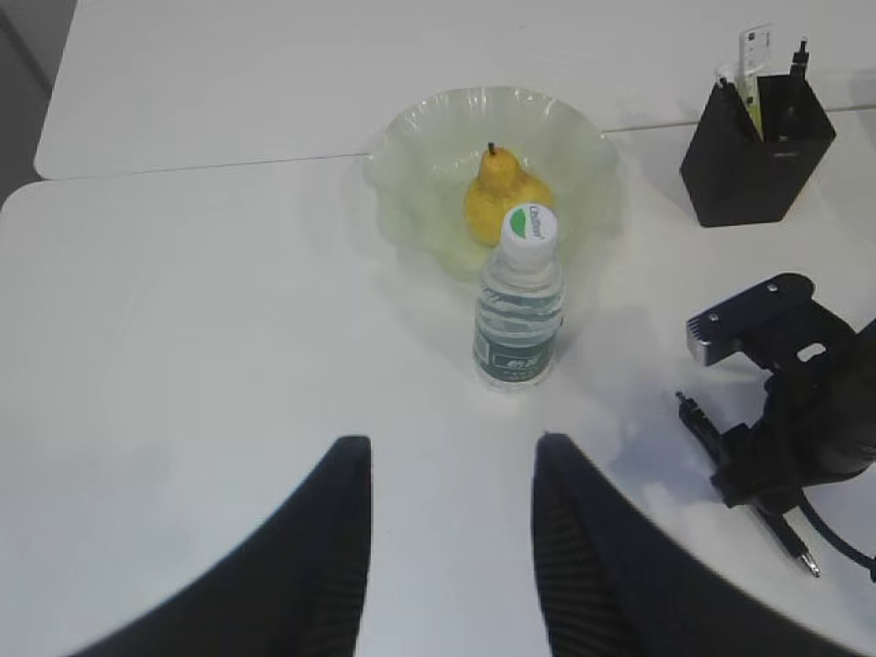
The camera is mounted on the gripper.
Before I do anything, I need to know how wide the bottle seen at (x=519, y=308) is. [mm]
It measures about 53 mm.
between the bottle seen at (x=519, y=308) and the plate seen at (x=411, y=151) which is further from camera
The plate, it's more distant.
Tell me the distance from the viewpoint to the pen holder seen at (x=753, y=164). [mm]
Looks like 530 mm.
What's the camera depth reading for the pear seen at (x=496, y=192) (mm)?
The depth is 538 mm.
